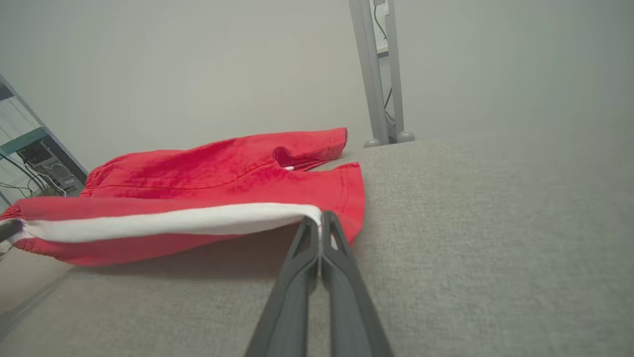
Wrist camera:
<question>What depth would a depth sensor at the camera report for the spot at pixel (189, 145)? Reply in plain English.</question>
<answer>Looking through the camera, the spot at pixel (189, 145) is about 0.694 m away.</answer>
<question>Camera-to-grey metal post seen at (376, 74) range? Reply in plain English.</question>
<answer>From where the picture was taken, the grey metal post seen at (376, 74) is about 0.502 m away.</answer>
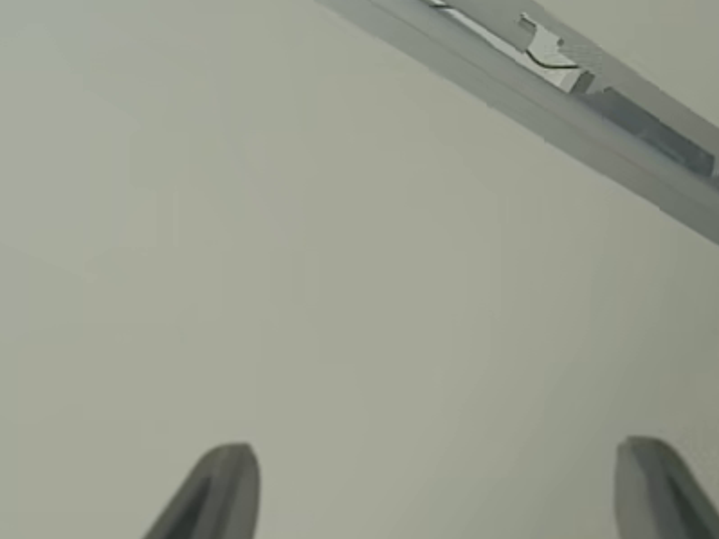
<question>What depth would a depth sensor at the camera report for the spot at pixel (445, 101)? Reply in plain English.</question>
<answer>Looking through the camera, the spot at pixel (445, 101) is about 0.692 m away.</answer>
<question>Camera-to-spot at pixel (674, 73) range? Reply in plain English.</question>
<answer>From where the picture was taken, the spot at pixel (674, 73) is about 0.666 m away.</answer>
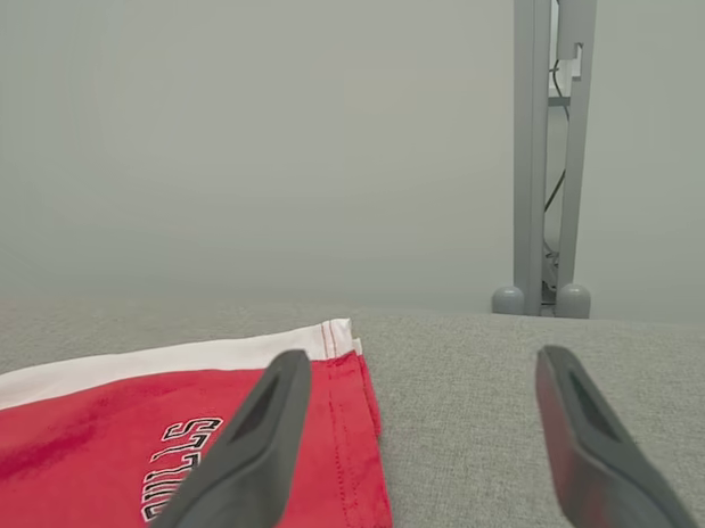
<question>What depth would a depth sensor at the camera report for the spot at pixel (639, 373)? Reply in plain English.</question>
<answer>Looking through the camera, the spot at pixel (639, 373) is about 0.293 m away.</answer>
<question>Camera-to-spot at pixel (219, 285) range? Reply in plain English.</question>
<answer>From where the picture was taken, the spot at pixel (219, 285) is about 0.783 m away.</answer>
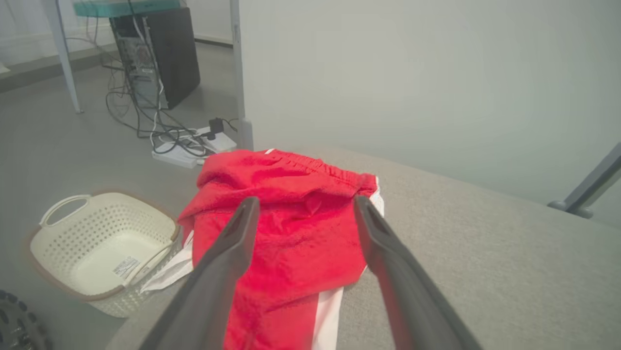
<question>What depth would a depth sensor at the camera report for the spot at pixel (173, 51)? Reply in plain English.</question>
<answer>Looking through the camera, the spot at pixel (173, 51) is about 1.178 m away.</answer>
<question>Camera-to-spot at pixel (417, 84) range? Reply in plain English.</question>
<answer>From where the picture was taken, the spot at pixel (417, 84) is about 0.590 m away.</answer>
